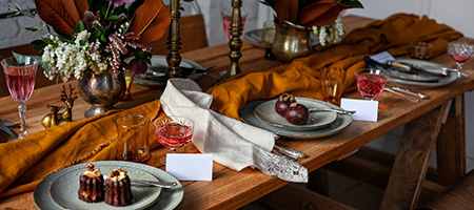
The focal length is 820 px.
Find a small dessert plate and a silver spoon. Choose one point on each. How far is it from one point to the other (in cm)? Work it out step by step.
Small dessert plate: pixel (282, 122), depth ≈ 200.2 cm
Silver spoon: pixel (332, 110), depth ≈ 205.9 cm
Difference in the image plane ≈ 13.0 cm
Depth difference = 205.9 − 200.2 = 5.7 cm
Distance = √(difference in the image plane² + depth difference²) = √(13.0² + 5.7²) = 14.2 cm
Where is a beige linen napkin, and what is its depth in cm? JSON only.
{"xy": [226, 133], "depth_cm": 189.0}
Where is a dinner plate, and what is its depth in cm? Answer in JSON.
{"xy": [295, 133], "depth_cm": 195.4}
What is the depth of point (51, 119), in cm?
190.7
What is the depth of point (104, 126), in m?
1.881
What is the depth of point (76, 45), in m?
1.830
